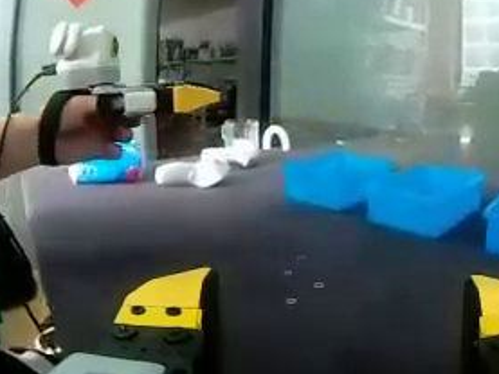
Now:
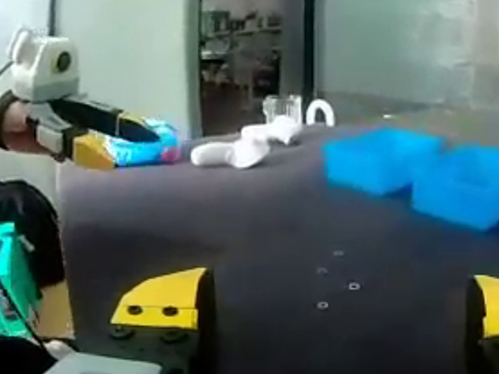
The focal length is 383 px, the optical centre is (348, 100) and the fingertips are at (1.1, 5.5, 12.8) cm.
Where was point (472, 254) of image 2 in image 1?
[428, 257]
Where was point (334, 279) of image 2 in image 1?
[300, 280]
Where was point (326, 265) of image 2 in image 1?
[292, 268]
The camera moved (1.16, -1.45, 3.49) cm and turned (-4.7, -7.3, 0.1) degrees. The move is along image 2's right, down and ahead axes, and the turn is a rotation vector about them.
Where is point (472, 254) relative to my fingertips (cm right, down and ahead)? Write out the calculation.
Match in image 1: (428, 257)
Lens distortion: noticeable, but triangulation still works here
Without the rotation = (428, 257) rotated by (4.7, 7.3, -0.1) degrees = (478, 226)
Parallax in y = 226 - 254 = -28 px
Pixels from centre = 226 - 100 = 126 px
Depth = (focal length * move down - pixels from centre * move ahead) / parallax = (383 * (-1.45) - 126 * 3.49) / (-28) = (-555.35 - 439.74) / (-28) = -995.09 / (-28) = 35.5 cm
Right of the camera: about 12.8 cm
Down from the camera: about 15.8 cm
Offset = (right, down, depth) - fingertips = (12.8, 15.8, 35.5) - (1.1, 5.5, 12.8) = (11.7, 10.3, 22.7) cm
Would closing now pinch that exact spot? no
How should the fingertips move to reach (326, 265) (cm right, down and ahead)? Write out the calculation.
Match in image 1: (292, 268)
Lens distortion: too large to triangulate
Depth: about 33.6 cm
Right of the camera: about -2.0 cm
Down from the camera: about 15.6 cm
Offset = (right, down, depth) - fingertips = (-2.0, 15.6, 33.6) - (1.1, 5.5, 12.8) = (-3.1, 10.1, 20.8) cm
Would closing now pinch that exact spot? no
